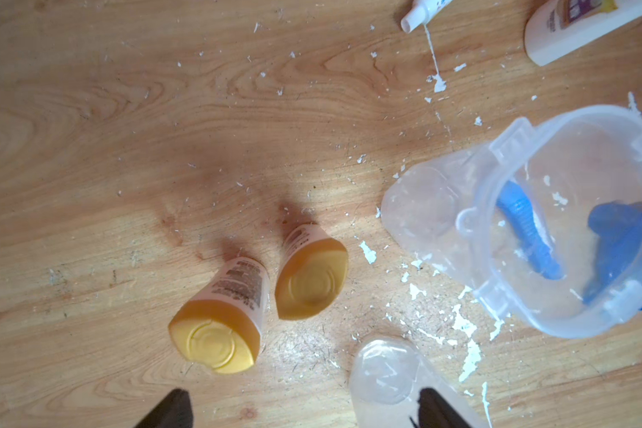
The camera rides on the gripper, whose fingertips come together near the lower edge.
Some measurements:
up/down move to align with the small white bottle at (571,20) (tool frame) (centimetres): 13 up
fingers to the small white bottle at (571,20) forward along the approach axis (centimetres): 17
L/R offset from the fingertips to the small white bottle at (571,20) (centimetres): 18 to the right
